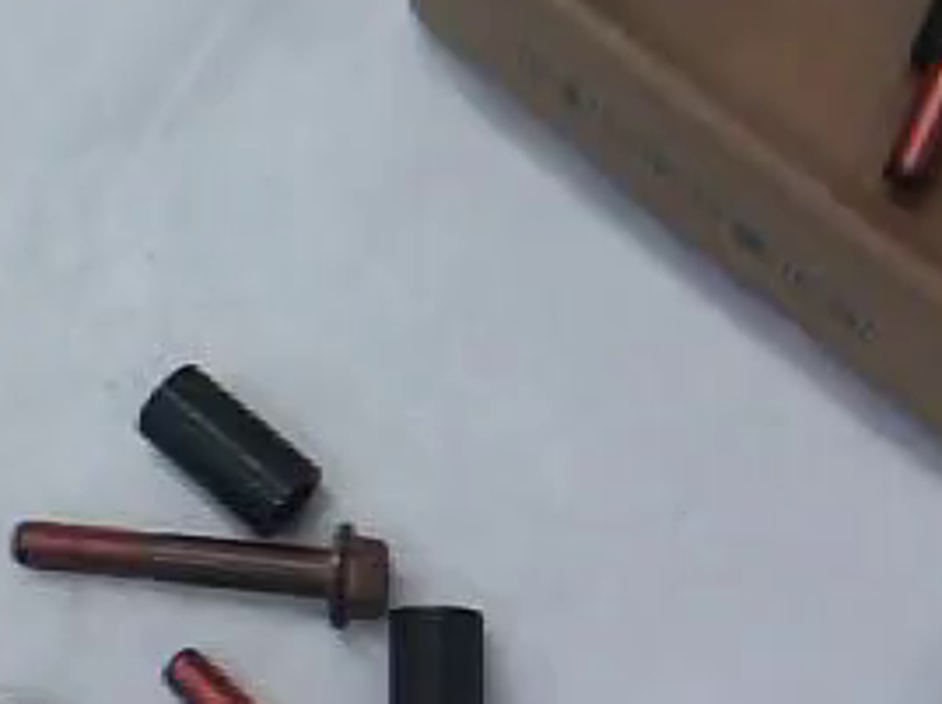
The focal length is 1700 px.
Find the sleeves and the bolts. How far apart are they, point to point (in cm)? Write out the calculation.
Sleeves: pixel (435, 695), depth ≈ 31.3 cm
Bolts: pixel (197, 565), depth ≈ 33.5 cm
Offset in the image plane ≈ 5.0 cm
Depth offset = 33.5 - 31.3 = 2.2 cm
Straight-line distance = √(offset in the image plane² + depth offset²) = √(5.0² + 2.2²) = 5.5 cm
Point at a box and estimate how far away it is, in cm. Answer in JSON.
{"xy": [751, 250], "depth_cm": 32.7}
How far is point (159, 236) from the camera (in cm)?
36.7
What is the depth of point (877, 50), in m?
0.358
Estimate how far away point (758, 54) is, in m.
0.360
